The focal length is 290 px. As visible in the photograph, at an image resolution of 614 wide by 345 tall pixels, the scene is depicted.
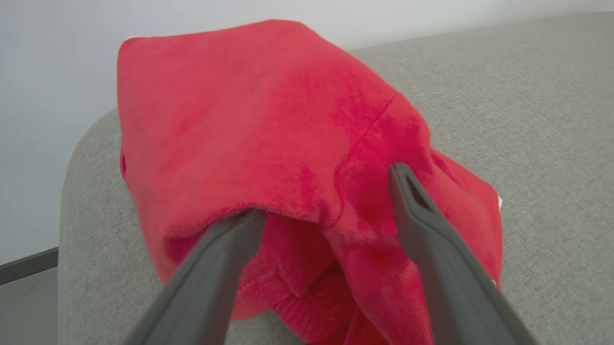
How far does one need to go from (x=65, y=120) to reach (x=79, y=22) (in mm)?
134

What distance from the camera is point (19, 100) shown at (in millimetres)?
349

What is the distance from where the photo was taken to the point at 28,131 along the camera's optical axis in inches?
14.86

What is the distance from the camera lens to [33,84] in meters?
0.34

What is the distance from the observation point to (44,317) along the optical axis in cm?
48.0

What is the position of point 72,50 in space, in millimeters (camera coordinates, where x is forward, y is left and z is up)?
(331, 271, 141)

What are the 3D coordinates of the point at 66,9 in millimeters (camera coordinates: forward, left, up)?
(304, 258, 175)

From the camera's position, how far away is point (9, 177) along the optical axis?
406mm

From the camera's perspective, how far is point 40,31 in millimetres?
309

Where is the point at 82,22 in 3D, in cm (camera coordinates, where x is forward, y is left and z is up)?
(31.7, 25.0, 16.7)

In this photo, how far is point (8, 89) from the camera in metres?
0.33

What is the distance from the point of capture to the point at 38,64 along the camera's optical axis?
1.079 feet
